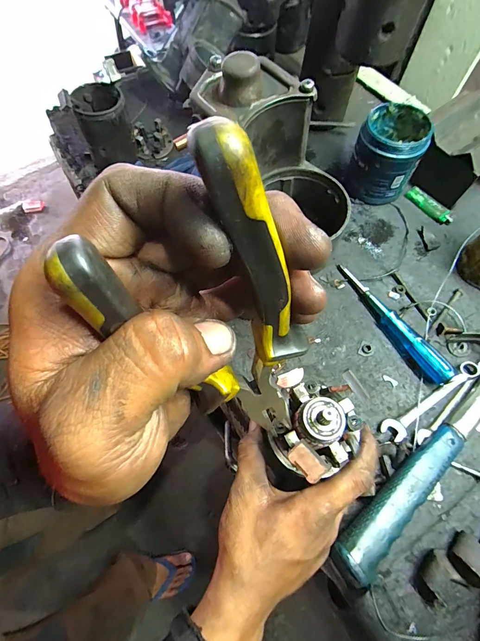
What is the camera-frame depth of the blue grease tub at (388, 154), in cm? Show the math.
Edges: (413, 106), (358, 200)
True size across the line of sight ≈ 16.0 cm
Size in the image = √((413 - 358)² + (200 - 106)²) = 109 px
Focal length ≈ 320 px
Depth = focal length · true size / size in the image = 320 · 16.0 / 109 = 47.0 cm
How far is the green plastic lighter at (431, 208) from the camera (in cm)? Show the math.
Edges: (407, 190), (451, 222)
True size across the line of sight ≈ 8.3 cm
Size in the image = √((451 - 407)² + (222 - 190)²) = 54 px
Depth = focal length · true size / size in the image = 320 · 8.3 / 54 = 49.2 cm
